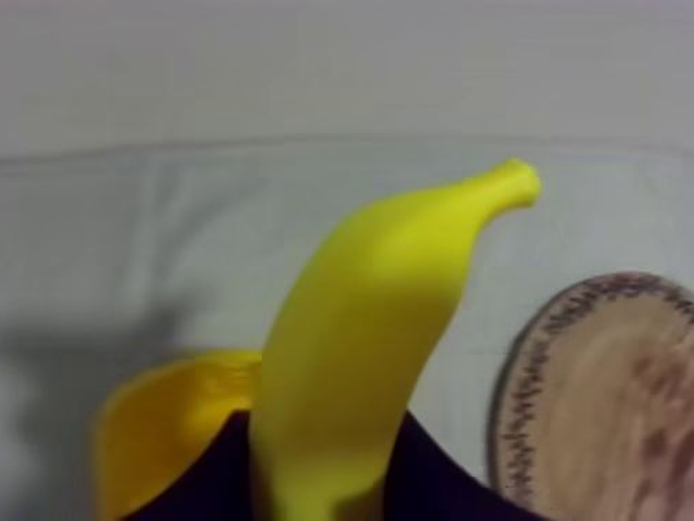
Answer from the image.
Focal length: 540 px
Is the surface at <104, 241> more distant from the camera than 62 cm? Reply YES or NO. NO.
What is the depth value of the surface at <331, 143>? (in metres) Around 0.527 m.
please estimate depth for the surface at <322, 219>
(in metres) Around 0.501 m.
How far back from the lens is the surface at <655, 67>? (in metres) Around 0.426 m.
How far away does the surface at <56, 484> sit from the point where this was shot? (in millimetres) Around 395 mm.
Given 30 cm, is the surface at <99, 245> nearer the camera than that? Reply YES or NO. NO.
